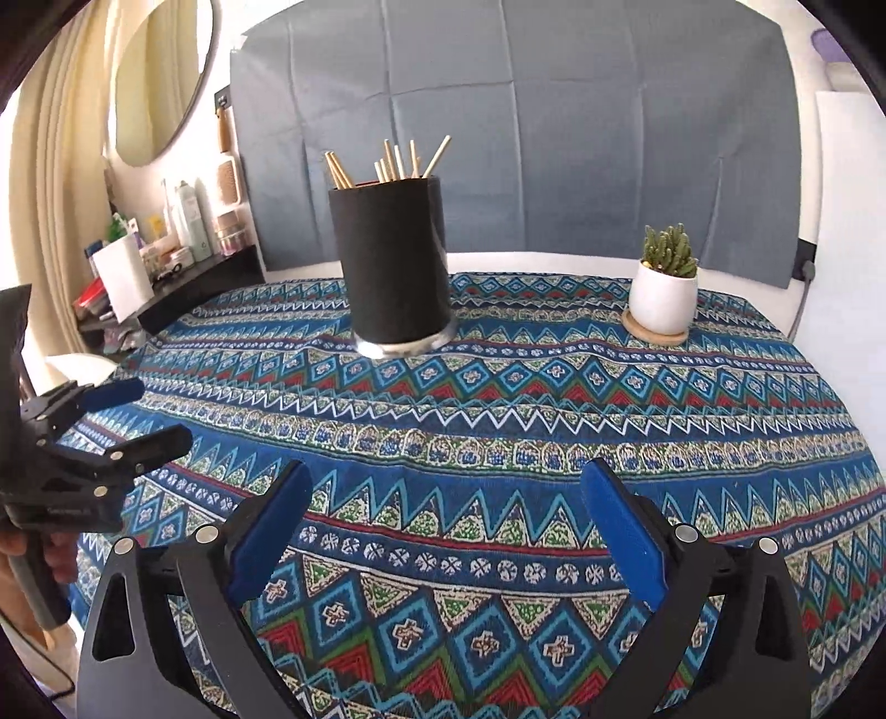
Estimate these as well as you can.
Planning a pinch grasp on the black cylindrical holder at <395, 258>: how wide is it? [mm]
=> Around 98 millimetres
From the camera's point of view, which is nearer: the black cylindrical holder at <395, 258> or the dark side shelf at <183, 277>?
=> The black cylindrical holder
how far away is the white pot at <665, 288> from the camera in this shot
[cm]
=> Around 27.8 centimetres
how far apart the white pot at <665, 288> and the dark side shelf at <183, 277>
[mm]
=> Around 836 millimetres
